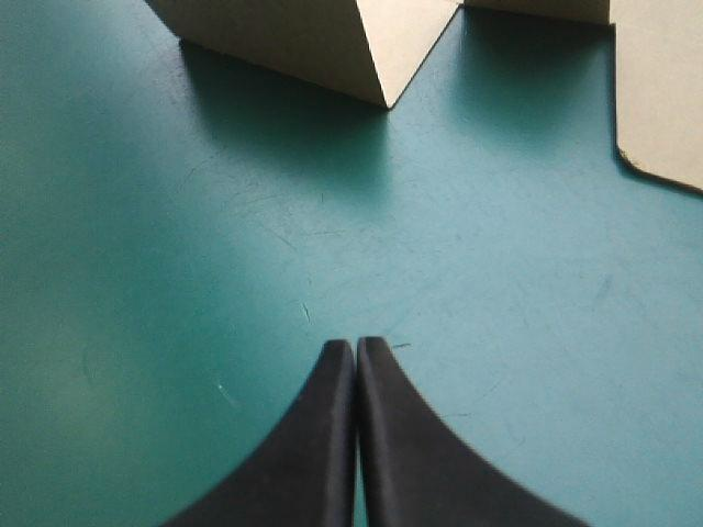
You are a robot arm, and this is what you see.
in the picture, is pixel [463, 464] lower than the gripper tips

yes

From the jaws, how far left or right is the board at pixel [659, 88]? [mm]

right: 186mm

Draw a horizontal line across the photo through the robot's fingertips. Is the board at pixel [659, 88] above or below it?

above

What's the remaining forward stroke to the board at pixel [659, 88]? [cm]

approx. 23.4cm

